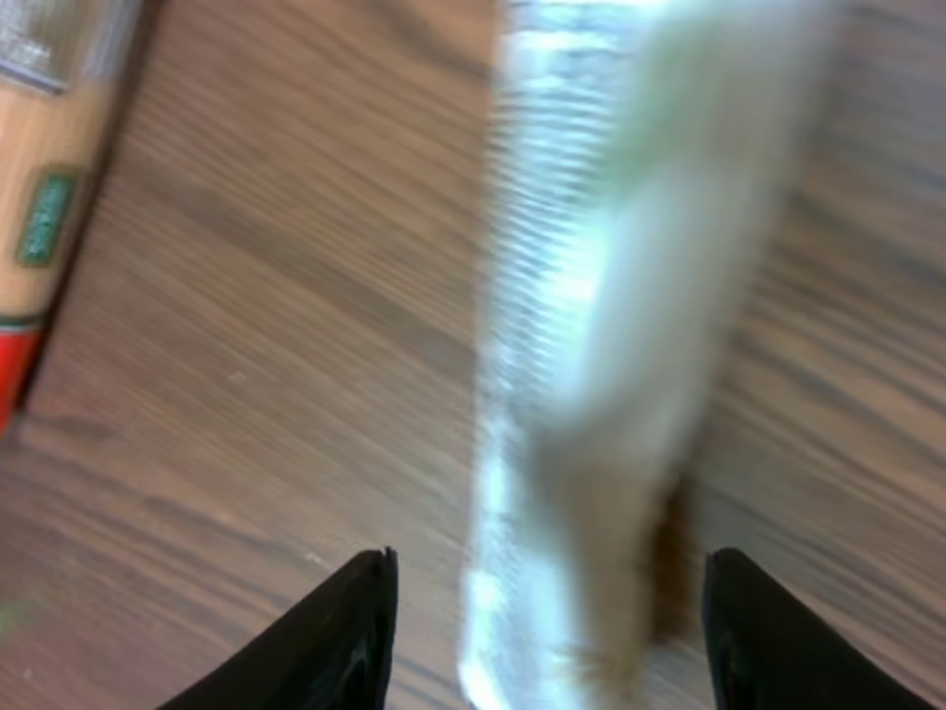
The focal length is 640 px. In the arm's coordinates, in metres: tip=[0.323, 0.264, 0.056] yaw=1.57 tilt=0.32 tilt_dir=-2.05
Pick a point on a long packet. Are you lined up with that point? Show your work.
Long packet: at (26, 58)
Going straight down, the gripper lands at: (621, 430)
Offset right in the picture ~ -0.140 m
Offset up in the picture ~ 0.084 m
Picture right, in the arm's axes = (cos(yaw), sin(yaw)) = (cos(1.57), sin(1.57)) = (0.001, 1.000)
Picture up, in the arm's axes = (-sin(yaw), cos(yaw)) = (-1.000, 0.001)
Move = offset right * picture right + offset up * picture up = -0.140 * (0.001, 1.000) + 0.084 * (-1.000, 0.001) = (-0.084, -0.140) m
Goal = tip + move = (0.323, 0.264) + (-0.084, -0.140) = (0.239, 0.124) m
Distance to move = sqrt((-0.084)**2 + (-0.140)**2) = 0.163 m
Lined up (within 0.02 m)? 0.163 >= 0.02, so no
